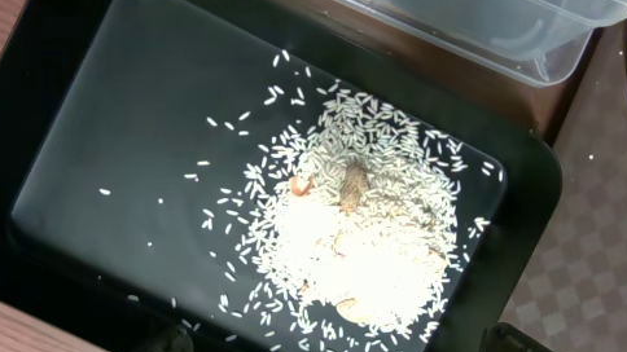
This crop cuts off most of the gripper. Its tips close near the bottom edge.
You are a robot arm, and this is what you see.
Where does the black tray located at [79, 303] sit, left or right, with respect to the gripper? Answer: Left.
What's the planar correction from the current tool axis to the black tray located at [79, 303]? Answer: 13.9 cm left; 8.0 cm down.
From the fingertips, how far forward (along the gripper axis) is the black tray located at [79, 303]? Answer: About 10.9 cm.
